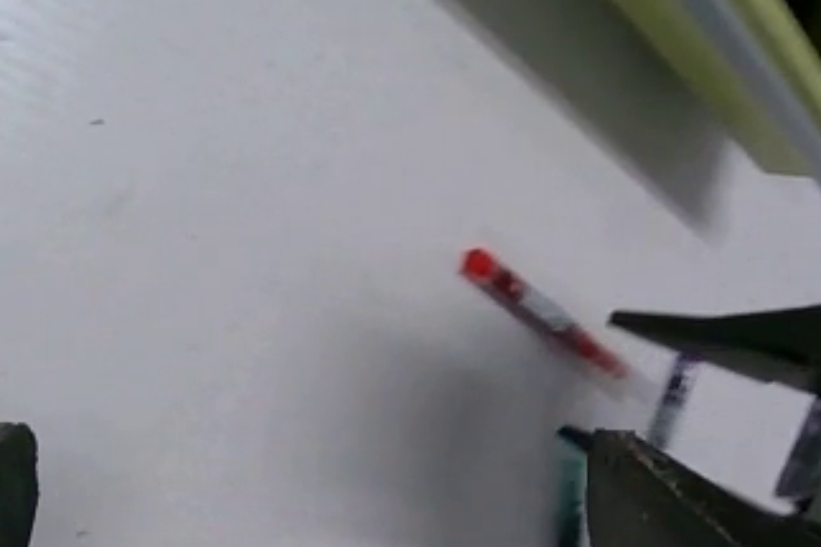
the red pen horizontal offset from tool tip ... right 7.3cm
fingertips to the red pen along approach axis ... 16.5cm
